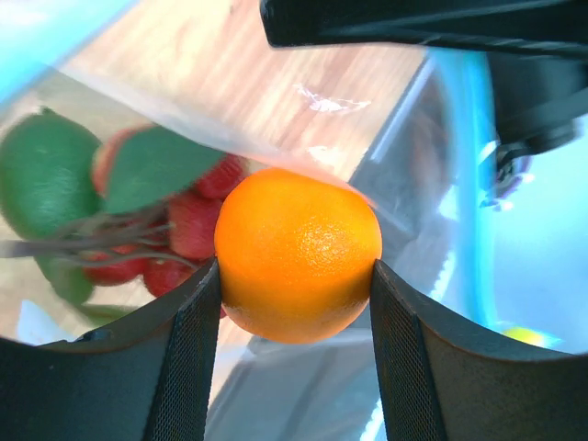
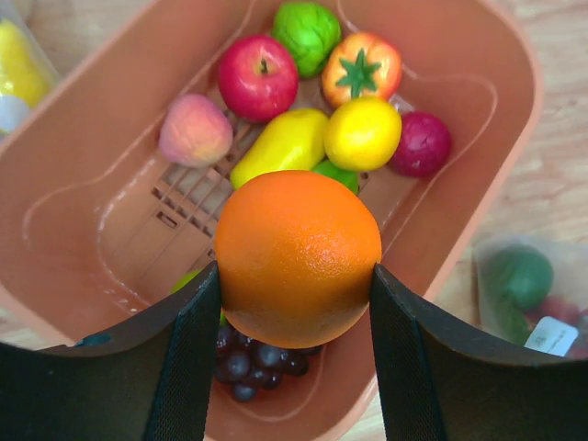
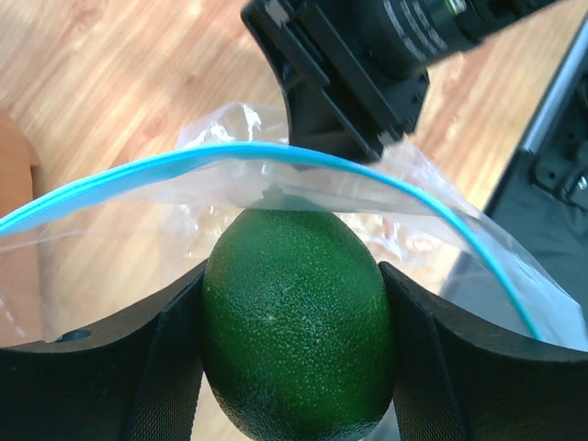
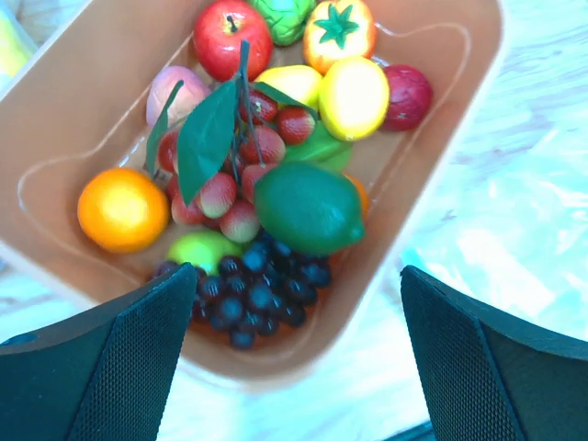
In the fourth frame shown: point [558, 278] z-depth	0.427 m
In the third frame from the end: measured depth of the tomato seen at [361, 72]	0.342 m
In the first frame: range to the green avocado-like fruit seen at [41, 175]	0.200 m
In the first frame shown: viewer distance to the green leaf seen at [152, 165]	0.158 m
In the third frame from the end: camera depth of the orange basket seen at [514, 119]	0.286 m
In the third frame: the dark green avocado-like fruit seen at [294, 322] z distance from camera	0.094 m
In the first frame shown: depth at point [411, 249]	0.333 m
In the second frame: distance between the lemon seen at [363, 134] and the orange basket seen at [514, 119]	0.121 m
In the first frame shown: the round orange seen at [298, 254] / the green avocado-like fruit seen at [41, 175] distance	0.170 m
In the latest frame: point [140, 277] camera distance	0.330 m
